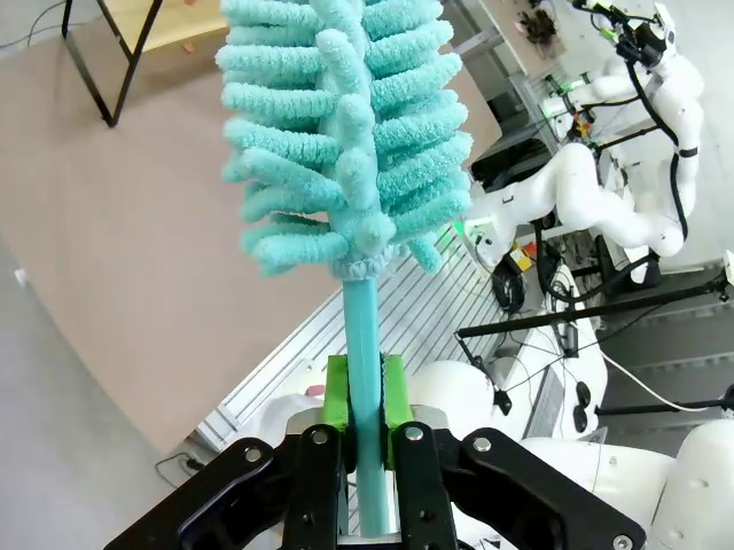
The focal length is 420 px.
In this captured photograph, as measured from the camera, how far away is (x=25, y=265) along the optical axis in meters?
0.380

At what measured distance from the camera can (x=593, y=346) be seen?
143.7 centimetres

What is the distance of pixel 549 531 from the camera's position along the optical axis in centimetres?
7.9

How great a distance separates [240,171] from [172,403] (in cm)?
47.4

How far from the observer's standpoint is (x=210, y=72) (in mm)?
583

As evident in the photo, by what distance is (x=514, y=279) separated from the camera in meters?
1.273

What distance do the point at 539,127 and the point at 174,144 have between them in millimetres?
1880

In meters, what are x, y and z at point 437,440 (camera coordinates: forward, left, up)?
(0.106, -0.019, -0.043)

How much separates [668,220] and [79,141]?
1.300m

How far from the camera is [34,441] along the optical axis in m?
0.912

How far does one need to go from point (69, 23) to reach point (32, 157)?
23.7cm

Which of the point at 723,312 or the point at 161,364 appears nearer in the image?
the point at 161,364

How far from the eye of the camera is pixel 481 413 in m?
0.458

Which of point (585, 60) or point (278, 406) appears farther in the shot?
point (585, 60)

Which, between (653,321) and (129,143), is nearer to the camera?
(129,143)

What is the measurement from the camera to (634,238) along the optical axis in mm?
993

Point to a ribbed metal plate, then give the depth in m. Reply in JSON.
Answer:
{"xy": [436, 309], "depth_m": 1.040}

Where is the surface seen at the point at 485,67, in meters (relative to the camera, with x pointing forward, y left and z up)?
(3.090, -0.989, 1.801)
